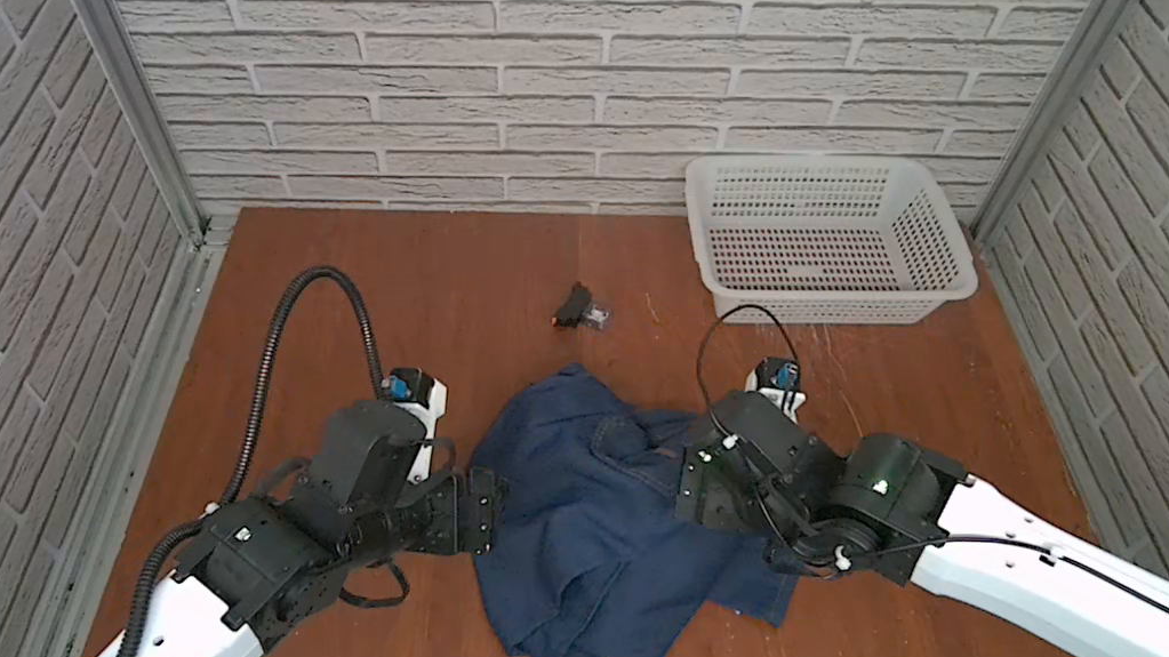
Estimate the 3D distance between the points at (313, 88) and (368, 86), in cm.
7.3
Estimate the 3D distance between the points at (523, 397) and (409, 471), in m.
0.326
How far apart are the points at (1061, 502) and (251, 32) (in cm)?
113.6
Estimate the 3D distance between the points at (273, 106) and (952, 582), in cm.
98.3
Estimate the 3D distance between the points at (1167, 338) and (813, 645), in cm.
51.9
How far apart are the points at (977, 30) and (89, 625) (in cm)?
124.1
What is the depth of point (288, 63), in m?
1.078
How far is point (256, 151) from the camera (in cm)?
119.0
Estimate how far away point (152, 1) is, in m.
1.001
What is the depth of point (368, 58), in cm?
107.1
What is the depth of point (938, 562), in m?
0.494
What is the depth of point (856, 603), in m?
0.890
